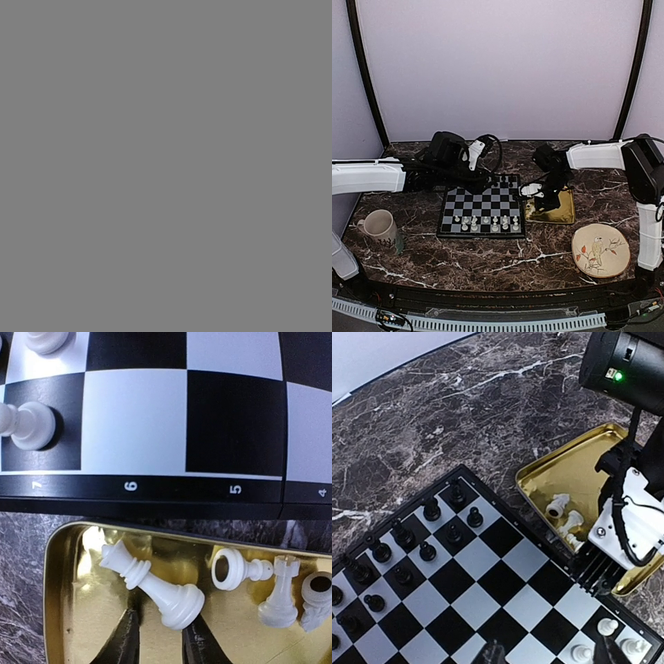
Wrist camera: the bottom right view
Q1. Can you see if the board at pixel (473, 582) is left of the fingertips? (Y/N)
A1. Y

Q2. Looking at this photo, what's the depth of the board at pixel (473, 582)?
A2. Around 25.2 cm

